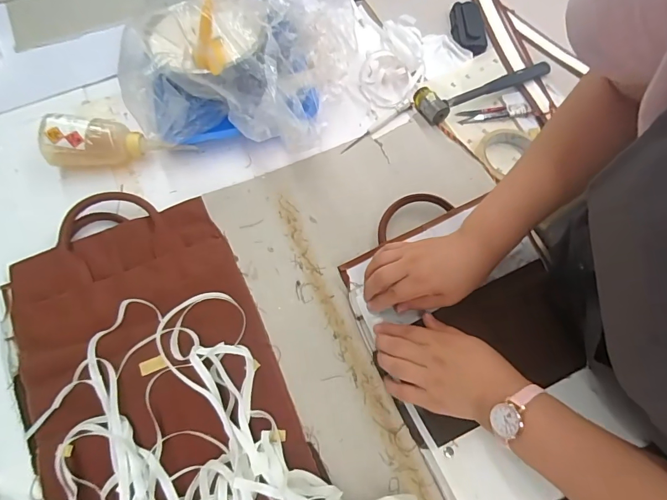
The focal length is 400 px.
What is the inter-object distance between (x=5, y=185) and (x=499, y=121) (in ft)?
2.30

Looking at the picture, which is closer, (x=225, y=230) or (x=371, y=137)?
(x=225, y=230)

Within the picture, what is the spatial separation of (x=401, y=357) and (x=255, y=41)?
377mm

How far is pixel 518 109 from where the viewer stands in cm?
60.8

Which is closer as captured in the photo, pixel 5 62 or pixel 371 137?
pixel 371 137

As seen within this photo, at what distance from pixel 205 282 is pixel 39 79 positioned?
47.5 cm

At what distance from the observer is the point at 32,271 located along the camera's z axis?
1.545ft

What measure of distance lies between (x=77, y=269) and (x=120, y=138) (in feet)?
0.58

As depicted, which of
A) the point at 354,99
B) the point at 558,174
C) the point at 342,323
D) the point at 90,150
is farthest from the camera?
the point at 354,99

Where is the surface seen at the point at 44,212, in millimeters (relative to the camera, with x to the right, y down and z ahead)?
(-376, -49, 522)

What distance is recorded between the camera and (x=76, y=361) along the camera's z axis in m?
0.44

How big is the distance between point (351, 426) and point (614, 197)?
322mm

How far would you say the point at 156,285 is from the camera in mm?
469

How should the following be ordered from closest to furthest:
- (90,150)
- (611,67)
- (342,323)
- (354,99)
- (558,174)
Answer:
1. (611,67)
2. (558,174)
3. (342,323)
4. (90,150)
5. (354,99)

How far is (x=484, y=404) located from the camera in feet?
1.22

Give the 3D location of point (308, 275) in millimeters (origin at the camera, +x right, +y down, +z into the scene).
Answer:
(-30, 31, 489)

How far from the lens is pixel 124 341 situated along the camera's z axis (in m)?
0.44

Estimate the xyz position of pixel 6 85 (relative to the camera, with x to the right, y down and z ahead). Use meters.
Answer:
(-0.510, -0.257, 0.626)

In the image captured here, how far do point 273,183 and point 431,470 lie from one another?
38.6 centimetres

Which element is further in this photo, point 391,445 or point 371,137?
point 371,137

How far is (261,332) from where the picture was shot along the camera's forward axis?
17.92 inches

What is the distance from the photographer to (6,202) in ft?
1.73

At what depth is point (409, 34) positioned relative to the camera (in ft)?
2.01
